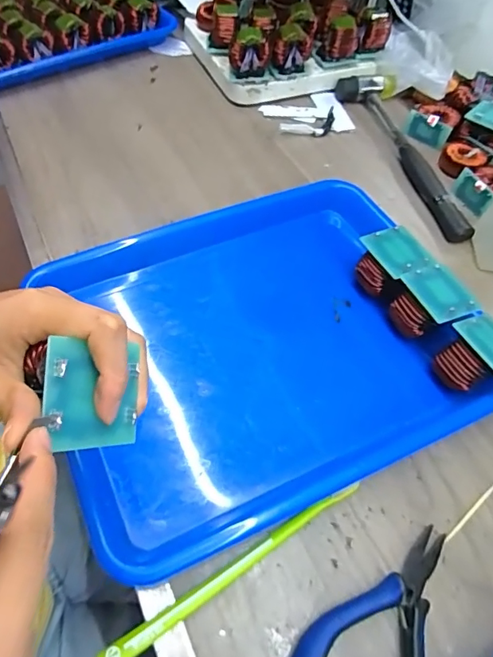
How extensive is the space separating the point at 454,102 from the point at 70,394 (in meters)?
0.590

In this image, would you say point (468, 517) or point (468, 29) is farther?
point (468, 29)

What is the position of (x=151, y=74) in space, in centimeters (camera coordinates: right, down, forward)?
(-13.2, -34.6, 59.4)

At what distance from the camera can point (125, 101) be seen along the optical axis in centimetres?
55.9

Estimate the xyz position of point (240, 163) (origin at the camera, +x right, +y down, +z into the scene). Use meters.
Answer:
(-0.011, -0.193, 0.528)

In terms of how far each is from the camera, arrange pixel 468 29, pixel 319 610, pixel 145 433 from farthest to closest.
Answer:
pixel 468 29
pixel 145 433
pixel 319 610

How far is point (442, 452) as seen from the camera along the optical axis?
0.357 metres

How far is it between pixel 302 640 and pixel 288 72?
1.880 ft

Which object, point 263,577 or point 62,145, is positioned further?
point 62,145

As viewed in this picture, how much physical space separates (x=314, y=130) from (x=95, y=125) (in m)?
0.263

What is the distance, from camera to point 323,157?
1.769ft

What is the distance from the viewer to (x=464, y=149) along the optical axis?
0.546 m

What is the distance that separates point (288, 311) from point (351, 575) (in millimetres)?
196

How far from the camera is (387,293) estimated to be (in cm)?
40.8

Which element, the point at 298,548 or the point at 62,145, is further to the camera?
the point at 62,145

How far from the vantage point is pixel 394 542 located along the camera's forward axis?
316 millimetres

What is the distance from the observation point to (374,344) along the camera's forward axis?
395 mm

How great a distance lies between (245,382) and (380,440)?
4.00 inches

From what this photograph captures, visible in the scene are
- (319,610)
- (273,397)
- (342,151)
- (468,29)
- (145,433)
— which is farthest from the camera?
(468,29)

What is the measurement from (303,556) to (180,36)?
2.347 ft

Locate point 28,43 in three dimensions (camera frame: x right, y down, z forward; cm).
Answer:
(-27.3, -35.6, 52.3)

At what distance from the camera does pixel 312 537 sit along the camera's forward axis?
307mm

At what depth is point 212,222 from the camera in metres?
0.419
